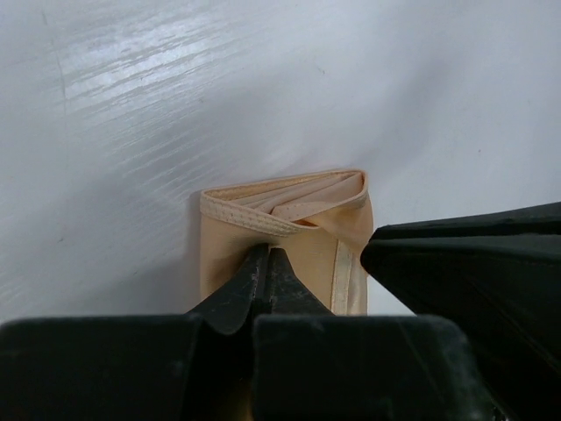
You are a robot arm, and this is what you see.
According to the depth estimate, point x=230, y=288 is four inches from the camera.
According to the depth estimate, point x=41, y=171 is four inches from the camera.
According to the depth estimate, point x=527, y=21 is eleven inches from the camera.
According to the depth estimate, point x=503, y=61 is ten inches from the camera.
